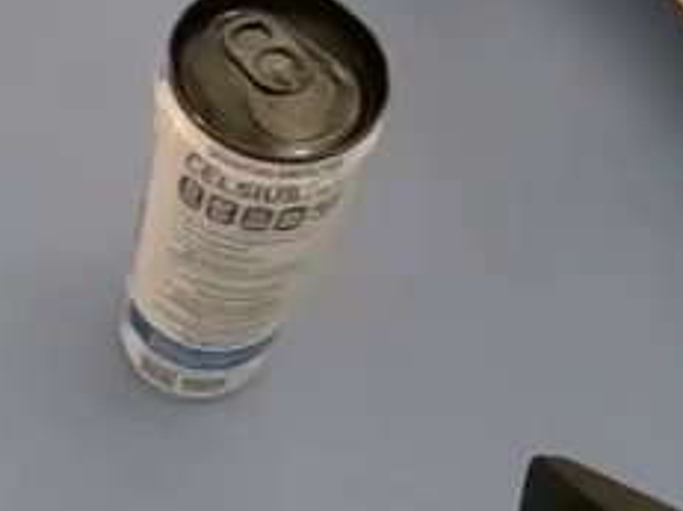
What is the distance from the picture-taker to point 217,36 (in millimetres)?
236

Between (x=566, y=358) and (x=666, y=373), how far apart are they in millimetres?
41

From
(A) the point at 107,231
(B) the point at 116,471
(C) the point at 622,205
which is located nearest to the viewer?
(B) the point at 116,471

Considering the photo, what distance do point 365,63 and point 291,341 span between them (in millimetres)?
153

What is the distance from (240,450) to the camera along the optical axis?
343 millimetres

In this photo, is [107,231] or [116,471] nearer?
[116,471]

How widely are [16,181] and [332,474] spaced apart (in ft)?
0.550

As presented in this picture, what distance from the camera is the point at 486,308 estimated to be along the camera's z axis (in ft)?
1.309

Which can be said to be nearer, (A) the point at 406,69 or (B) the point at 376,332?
(B) the point at 376,332

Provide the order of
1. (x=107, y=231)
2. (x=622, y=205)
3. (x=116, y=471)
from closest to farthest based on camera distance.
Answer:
(x=116, y=471)
(x=107, y=231)
(x=622, y=205)

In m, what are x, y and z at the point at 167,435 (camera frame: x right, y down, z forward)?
(-0.063, 0.065, 0.337)

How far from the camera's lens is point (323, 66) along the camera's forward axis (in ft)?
0.783

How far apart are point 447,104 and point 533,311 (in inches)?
4.00

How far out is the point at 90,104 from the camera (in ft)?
1.300

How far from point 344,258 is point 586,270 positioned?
10.2cm

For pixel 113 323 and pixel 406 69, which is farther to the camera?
pixel 406 69

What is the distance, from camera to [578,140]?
453 mm

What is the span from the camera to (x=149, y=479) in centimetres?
32.8

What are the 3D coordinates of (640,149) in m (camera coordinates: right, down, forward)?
(0.127, -0.045, 0.459)

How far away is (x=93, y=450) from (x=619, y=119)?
28.0cm

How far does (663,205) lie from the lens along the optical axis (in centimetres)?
44.8

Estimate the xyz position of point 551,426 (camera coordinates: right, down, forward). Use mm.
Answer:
(77, 66, 382)

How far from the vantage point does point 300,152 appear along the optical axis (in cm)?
22.7
